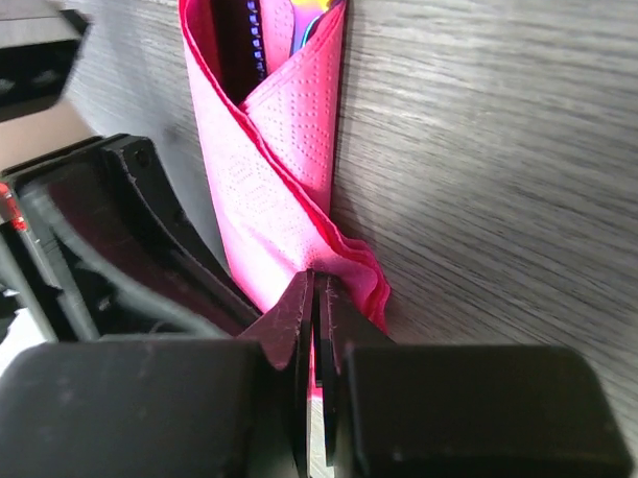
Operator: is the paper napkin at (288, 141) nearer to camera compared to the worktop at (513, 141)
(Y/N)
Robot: N
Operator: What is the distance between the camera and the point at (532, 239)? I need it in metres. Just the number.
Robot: 0.083
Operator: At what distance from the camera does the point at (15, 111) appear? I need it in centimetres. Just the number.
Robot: 16.5
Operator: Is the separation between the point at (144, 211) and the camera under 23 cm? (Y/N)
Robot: Y
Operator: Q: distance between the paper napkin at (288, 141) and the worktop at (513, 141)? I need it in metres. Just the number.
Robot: 0.061
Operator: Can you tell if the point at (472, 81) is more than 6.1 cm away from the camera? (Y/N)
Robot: Y
